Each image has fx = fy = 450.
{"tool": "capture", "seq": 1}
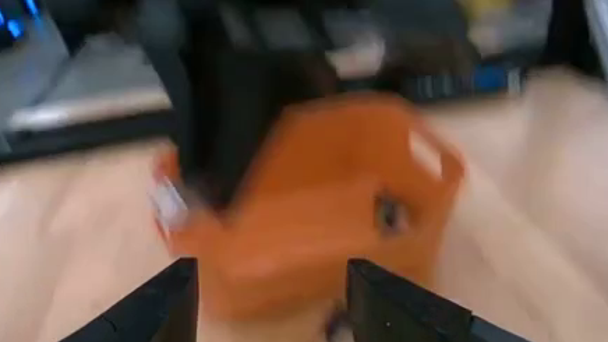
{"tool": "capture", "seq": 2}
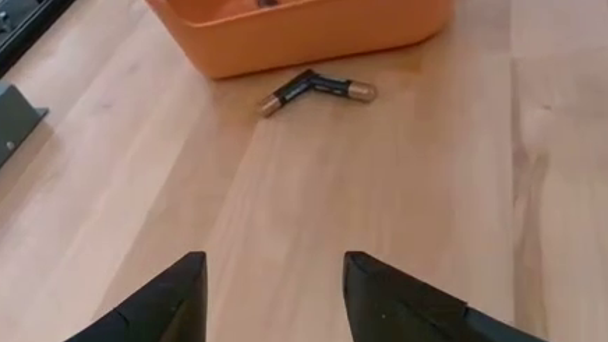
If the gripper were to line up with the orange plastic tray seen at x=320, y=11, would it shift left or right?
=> It's right for the orange plastic tray seen at x=320, y=11.
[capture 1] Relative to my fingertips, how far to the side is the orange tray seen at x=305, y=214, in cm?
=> 4.6 cm right or so.
